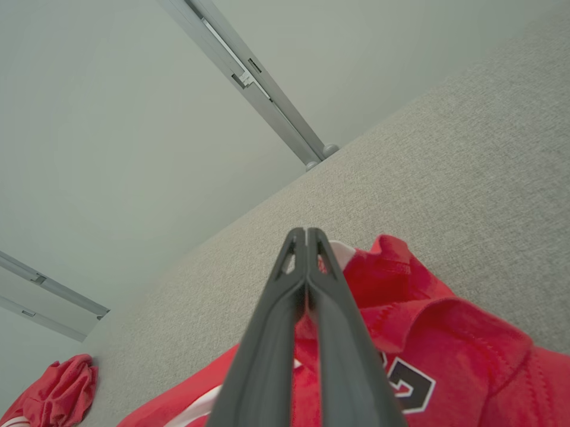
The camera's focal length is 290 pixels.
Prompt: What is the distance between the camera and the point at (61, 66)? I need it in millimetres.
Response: ~580 millimetres

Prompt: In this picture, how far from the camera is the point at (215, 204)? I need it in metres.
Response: ~0.772 metres

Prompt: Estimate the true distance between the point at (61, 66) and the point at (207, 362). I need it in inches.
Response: ~25.7 inches

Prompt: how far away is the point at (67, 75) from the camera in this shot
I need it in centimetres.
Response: ~59.0 centimetres

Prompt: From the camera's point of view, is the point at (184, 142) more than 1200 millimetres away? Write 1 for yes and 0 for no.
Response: 0

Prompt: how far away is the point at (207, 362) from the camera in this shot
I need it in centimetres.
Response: ~25.4 centimetres

